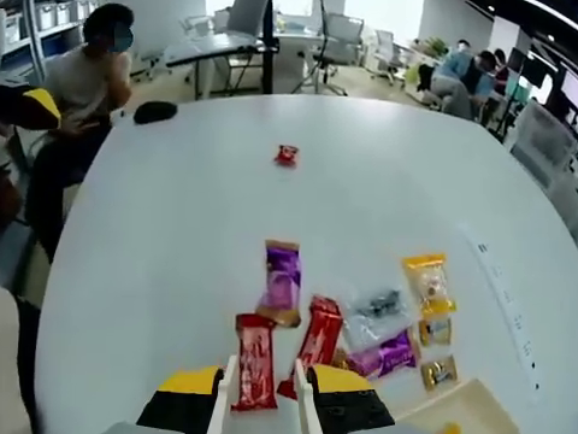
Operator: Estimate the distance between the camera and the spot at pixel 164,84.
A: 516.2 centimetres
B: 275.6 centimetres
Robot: B
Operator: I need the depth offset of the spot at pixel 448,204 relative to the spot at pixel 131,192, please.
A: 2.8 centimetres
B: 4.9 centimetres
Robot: B
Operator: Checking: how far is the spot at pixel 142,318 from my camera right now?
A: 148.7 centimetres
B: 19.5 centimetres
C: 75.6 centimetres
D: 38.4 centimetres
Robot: B
